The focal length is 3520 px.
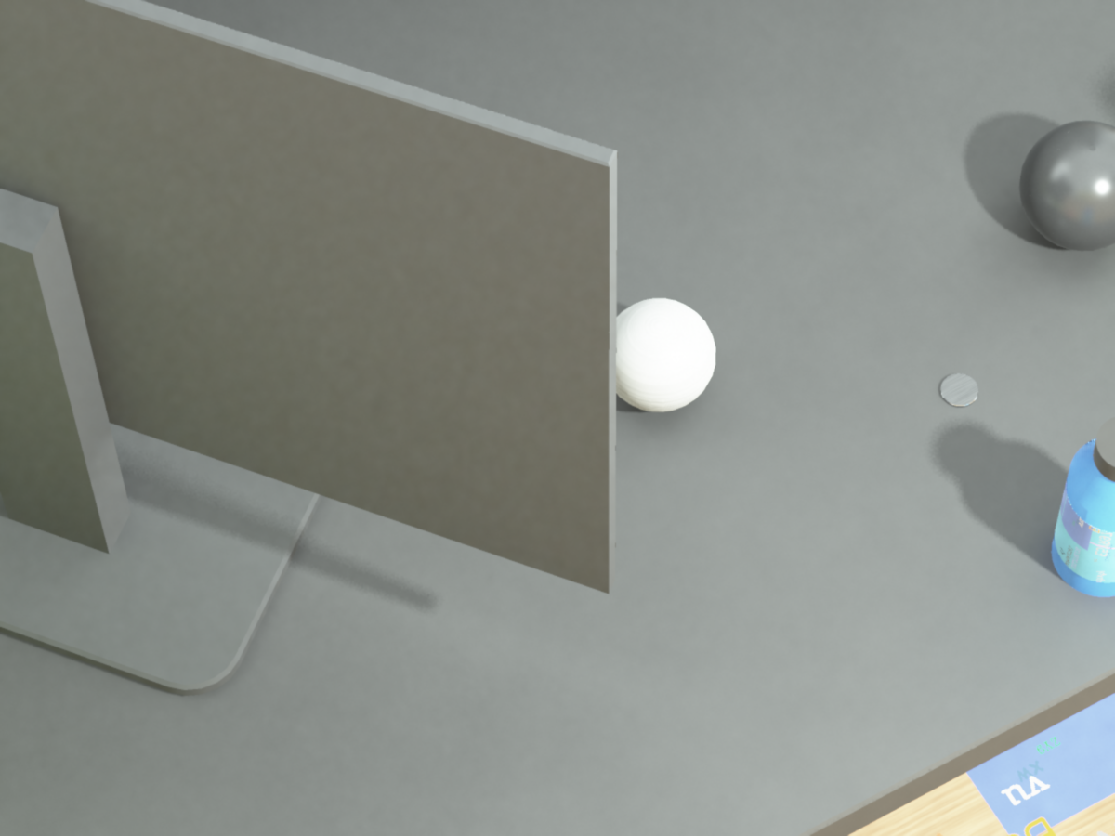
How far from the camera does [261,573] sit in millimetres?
1720

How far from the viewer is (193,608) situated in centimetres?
171.1

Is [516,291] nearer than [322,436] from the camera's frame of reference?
Yes

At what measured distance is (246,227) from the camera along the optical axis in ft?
4.794

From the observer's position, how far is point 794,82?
6.162 feet

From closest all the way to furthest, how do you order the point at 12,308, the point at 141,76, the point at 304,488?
the point at 141,76, the point at 12,308, the point at 304,488

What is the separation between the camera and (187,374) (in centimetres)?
159.4

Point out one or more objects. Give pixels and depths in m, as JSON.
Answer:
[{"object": "ball", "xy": [1072, 186], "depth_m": 1.771}]

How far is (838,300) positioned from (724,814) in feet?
0.966

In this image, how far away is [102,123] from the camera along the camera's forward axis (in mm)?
1435

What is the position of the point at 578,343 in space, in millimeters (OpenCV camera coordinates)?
(9, -31, 1437)

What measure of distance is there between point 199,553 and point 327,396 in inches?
7.79

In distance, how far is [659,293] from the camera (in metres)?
1.811

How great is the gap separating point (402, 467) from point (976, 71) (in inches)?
18.20

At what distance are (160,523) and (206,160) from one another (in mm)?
349

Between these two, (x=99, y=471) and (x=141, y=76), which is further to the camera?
(x=99, y=471)

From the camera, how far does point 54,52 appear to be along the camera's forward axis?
140.3 centimetres

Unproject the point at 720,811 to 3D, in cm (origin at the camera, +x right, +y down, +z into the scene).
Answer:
(7.7, 18.6, 166.4)
